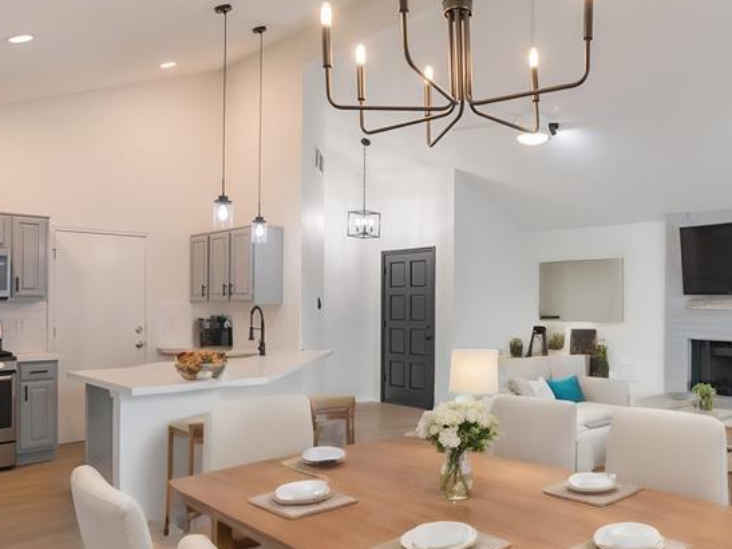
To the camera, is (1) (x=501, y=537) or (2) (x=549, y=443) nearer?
(1) (x=501, y=537)

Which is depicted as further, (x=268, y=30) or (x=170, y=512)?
(x=268, y=30)

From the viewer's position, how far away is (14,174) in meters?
6.03

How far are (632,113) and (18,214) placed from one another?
17.4 feet

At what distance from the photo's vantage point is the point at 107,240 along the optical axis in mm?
6492

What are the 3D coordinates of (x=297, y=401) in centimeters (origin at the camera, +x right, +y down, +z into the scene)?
(-29, 56, 288)

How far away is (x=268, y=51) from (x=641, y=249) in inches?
185

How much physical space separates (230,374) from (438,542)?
289 cm

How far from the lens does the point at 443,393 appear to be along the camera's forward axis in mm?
7400

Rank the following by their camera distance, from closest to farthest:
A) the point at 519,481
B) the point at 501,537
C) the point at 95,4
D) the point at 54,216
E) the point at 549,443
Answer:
the point at 501,537 < the point at 519,481 < the point at 549,443 < the point at 95,4 < the point at 54,216

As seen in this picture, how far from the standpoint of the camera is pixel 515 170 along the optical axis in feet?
23.5

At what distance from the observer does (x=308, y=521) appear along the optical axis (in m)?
1.78

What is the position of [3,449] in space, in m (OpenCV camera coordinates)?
(-2.72, 1.35, 5.29)

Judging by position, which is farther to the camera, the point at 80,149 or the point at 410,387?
the point at 410,387

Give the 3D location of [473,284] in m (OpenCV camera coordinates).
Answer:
(1.33, 0.13, 7.68)

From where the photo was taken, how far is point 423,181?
8.07 metres

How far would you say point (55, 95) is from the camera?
6.20 meters

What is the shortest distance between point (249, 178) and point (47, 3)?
2934mm

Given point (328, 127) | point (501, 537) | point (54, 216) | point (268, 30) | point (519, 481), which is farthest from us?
point (328, 127)

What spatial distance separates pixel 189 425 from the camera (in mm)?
3632

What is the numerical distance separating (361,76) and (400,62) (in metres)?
3.49

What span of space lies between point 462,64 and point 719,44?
131 inches

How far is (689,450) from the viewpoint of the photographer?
210cm
